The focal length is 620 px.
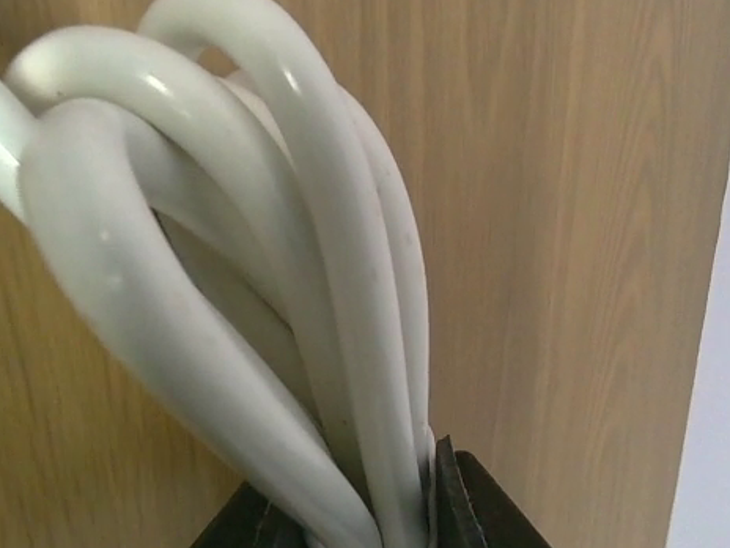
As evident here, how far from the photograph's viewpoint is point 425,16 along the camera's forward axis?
10.8 cm

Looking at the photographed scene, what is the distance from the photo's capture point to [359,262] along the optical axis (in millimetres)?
65

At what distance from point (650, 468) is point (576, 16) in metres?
0.169

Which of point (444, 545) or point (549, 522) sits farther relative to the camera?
point (549, 522)

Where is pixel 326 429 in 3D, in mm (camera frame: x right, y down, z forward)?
(-5, 20, 79)

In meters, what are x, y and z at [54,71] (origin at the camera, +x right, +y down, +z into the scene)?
(-0.031, -0.020, 0.060)

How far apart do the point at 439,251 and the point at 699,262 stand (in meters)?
0.135

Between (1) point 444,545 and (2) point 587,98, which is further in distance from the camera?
(2) point 587,98

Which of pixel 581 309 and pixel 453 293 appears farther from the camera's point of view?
pixel 581 309

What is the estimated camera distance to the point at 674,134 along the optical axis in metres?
0.179

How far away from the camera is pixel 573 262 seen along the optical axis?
15.9cm

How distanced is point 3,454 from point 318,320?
0.046 m

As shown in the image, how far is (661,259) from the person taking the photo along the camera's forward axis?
19.3 cm

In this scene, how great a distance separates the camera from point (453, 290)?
0.130 metres

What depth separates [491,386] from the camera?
0.484 feet

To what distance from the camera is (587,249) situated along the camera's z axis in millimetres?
162

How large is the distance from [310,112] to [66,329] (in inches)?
1.81

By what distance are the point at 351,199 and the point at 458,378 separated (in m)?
0.084

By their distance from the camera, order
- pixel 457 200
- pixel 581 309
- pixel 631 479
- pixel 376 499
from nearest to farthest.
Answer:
pixel 376 499 → pixel 457 200 → pixel 581 309 → pixel 631 479

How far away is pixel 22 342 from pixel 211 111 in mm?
41

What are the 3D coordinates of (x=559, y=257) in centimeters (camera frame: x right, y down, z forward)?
(4.9, -0.4, 15.4)

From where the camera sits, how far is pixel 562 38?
0.443ft

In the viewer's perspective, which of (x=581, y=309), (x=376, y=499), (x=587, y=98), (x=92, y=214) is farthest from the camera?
(x=581, y=309)
